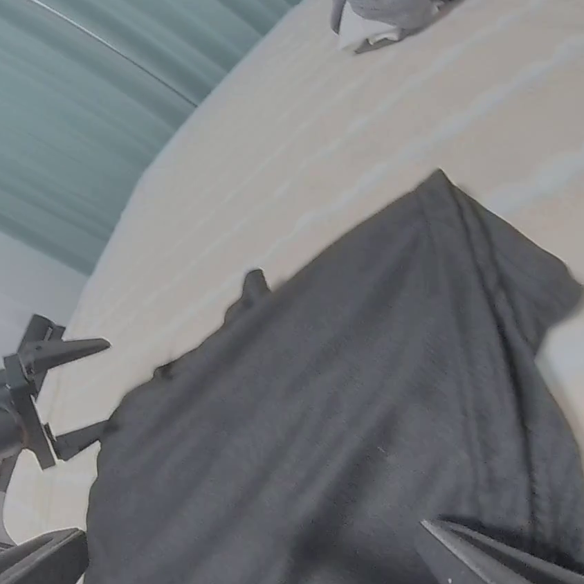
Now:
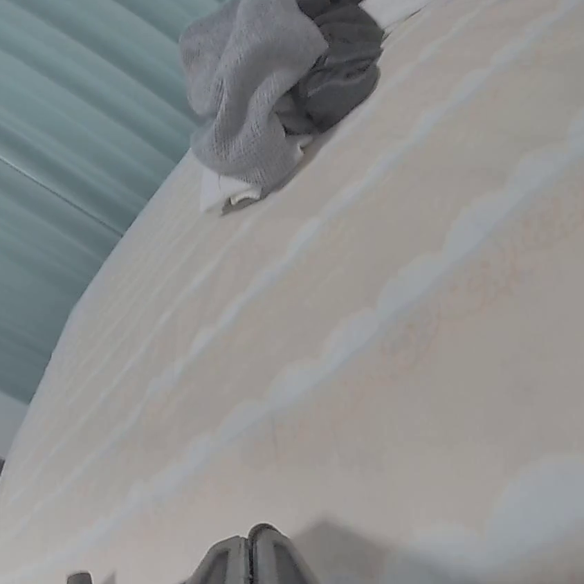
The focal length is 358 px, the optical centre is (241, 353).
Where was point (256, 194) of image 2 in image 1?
[395, 36]
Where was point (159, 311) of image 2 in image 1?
[296, 123]
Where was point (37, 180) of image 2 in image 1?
[112, 47]
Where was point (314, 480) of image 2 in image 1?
[479, 155]
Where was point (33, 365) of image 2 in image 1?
[93, 235]
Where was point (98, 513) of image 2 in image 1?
[252, 256]
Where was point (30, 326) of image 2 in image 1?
[94, 195]
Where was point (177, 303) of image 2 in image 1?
[319, 113]
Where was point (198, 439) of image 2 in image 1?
[371, 169]
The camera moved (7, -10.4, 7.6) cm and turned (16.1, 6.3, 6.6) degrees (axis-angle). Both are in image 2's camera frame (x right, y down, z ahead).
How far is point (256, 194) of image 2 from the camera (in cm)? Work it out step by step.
Same point in image 1: (395, 36)
Lens distortion: too large to triangulate
Depth by eye ≈ 25.6 cm
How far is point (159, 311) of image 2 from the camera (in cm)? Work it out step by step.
Same point in image 1: (296, 123)
Lens distortion: too large to triangulate
Depth by eye ≈ 32.3 cm
